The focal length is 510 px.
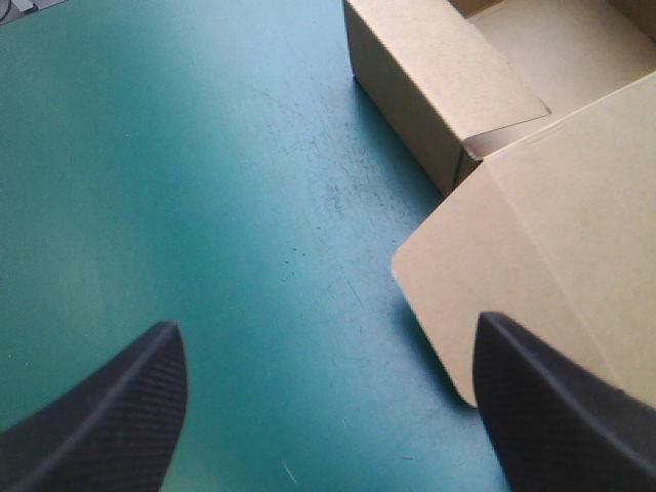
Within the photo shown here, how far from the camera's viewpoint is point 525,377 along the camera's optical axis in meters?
0.09

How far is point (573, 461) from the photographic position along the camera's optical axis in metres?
0.08

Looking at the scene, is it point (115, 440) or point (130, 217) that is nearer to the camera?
point (115, 440)

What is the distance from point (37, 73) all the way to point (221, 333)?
38.8 cm

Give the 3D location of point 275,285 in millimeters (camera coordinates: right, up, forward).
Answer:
(-42, -56, 440)

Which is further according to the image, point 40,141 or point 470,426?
point 40,141

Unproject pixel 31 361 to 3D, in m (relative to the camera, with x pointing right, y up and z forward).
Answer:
(-0.250, -0.120, 0.438)

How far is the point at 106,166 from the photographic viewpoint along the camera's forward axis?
516 mm

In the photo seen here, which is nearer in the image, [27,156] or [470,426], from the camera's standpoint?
[470,426]

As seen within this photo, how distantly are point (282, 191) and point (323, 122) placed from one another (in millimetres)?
86

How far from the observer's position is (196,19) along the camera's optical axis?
23.29 inches

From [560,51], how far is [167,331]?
523 millimetres

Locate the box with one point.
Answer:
(554, 236)

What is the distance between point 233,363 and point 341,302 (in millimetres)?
102

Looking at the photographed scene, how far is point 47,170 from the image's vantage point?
521 mm

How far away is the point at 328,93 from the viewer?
524mm

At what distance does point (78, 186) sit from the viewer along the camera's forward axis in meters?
0.51

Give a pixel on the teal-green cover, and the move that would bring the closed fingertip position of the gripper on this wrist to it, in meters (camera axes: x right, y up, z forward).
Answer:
[206, 205], offset (-0.113, 0.046, 0.363)

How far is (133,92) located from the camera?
0.55m
